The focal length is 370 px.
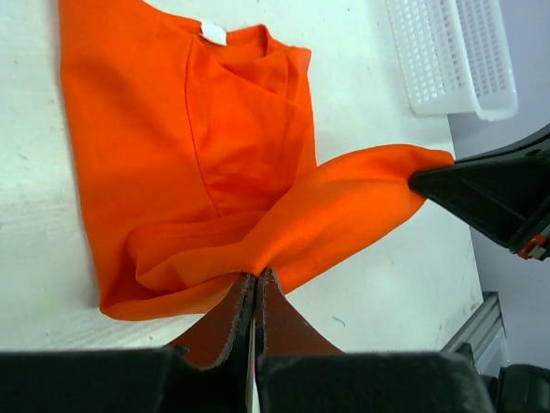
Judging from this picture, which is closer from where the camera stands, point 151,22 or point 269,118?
point 151,22

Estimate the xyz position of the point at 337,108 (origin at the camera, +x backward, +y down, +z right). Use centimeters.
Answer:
(-44.0, -11.8, 7.5)

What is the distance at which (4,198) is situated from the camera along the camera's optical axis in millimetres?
206

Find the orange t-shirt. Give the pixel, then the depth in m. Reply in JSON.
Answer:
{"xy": [143, 144], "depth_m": 0.262}

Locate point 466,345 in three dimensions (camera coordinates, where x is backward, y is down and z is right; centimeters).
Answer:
(-59.2, 23.0, 31.8)

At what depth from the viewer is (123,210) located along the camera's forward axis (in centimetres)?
24.8

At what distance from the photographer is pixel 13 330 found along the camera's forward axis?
200mm

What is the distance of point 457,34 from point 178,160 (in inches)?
16.85

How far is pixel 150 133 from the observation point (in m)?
0.265

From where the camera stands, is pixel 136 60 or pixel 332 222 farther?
pixel 136 60

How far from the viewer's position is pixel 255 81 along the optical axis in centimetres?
34.1

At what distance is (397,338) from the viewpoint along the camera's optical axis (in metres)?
0.466

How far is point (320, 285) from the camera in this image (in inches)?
14.89

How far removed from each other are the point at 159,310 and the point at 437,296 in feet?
1.597

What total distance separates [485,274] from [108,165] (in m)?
0.767

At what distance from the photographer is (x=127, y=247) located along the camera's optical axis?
0.794ft

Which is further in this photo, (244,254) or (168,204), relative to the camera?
(168,204)

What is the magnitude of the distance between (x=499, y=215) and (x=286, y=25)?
0.287 metres
